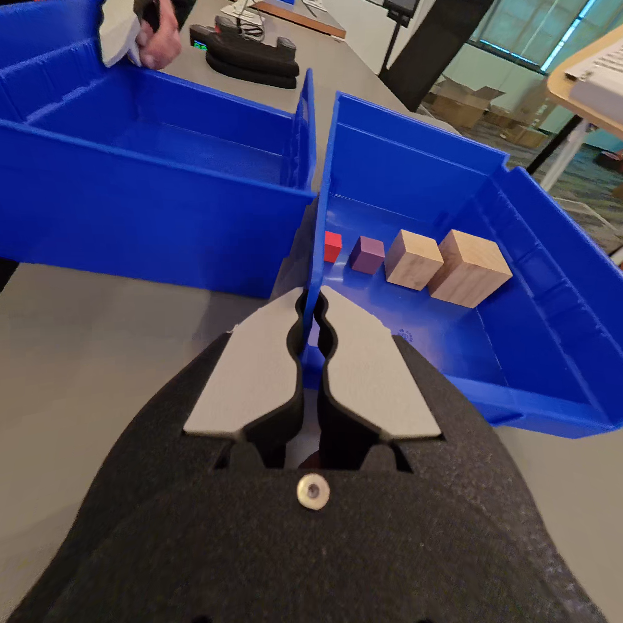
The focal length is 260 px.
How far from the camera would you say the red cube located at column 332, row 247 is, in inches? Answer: 9.6 inches
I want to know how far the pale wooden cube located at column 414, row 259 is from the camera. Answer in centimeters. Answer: 24.1 centimeters
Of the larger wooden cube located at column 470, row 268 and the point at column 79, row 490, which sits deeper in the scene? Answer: The larger wooden cube located at column 470, row 268
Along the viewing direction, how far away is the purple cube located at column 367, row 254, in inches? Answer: 9.7 inches
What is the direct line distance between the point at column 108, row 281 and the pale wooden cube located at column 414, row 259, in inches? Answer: 9.8 inches
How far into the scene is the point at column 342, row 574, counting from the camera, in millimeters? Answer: 40 millimeters
